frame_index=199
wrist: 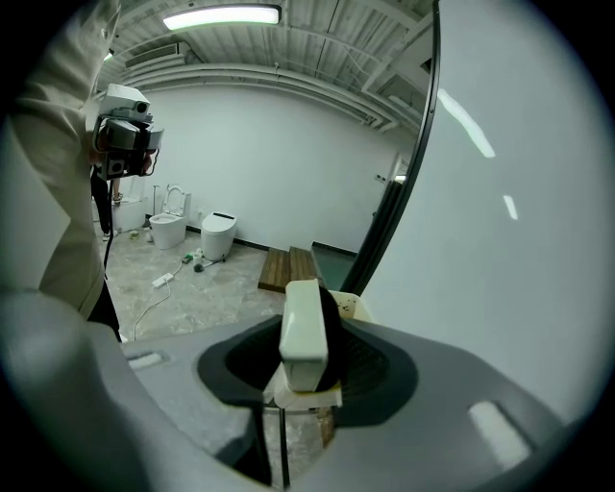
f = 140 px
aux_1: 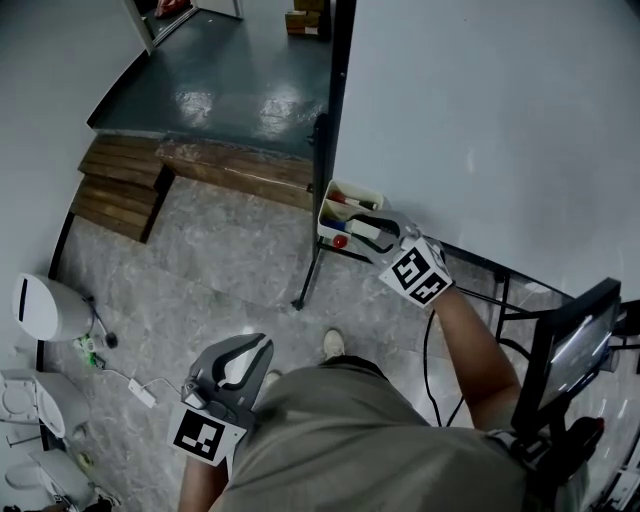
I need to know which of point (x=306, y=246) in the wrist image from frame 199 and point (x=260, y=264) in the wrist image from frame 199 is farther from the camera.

Looks like point (x=306, y=246) in the wrist image from frame 199.

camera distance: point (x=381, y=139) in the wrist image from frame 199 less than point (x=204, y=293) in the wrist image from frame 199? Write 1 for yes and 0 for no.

0

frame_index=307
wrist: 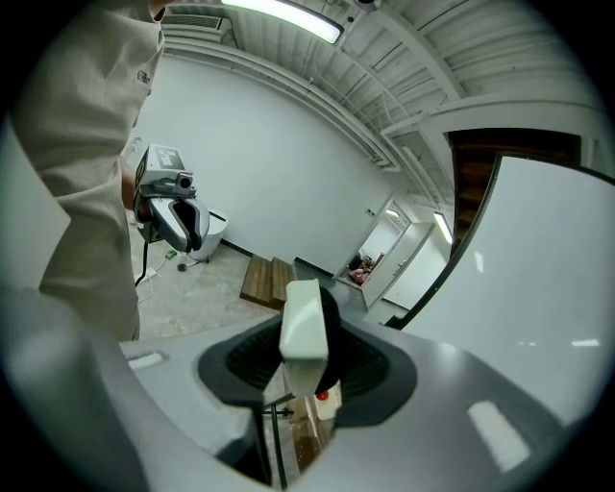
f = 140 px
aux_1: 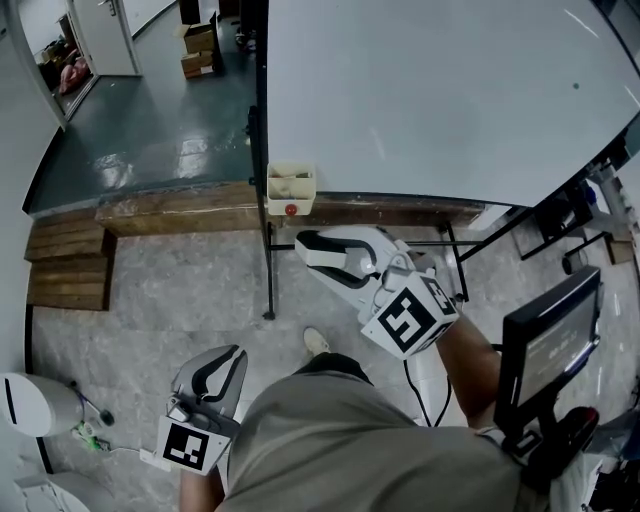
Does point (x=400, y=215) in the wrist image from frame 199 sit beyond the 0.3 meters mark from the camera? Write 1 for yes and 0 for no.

0

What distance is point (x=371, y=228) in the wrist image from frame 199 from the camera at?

It's about 0.19 meters away.

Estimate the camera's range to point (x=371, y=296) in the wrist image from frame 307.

About 2.68 meters from the camera.

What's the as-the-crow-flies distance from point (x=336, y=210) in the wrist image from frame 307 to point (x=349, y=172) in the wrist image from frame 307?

Looks like 0.67 meters.

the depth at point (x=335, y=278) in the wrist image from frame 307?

The depth is 2.94 meters.

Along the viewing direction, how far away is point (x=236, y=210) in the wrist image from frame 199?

2.14 meters, roughly.

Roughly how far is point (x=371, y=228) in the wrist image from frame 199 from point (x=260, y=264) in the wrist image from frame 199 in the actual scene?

Around 1.97 meters.

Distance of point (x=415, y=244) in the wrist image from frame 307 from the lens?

Estimated at 2.27 meters.

